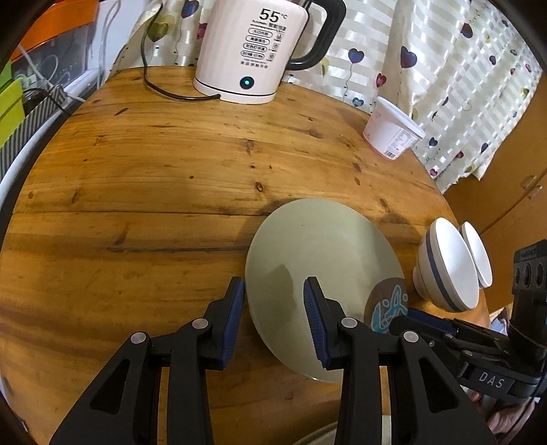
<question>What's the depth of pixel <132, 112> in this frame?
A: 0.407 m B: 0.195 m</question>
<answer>B</answer>
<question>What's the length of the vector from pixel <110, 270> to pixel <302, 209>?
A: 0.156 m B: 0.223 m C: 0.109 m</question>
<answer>A</answer>
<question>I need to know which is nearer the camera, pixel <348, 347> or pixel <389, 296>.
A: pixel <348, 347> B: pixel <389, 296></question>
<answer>A</answer>
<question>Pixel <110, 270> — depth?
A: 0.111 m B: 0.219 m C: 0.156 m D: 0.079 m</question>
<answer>A</answer>
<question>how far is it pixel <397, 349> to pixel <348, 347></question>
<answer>0.021 m</answer>
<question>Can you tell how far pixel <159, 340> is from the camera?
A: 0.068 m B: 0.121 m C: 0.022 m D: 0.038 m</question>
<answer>A</answer>
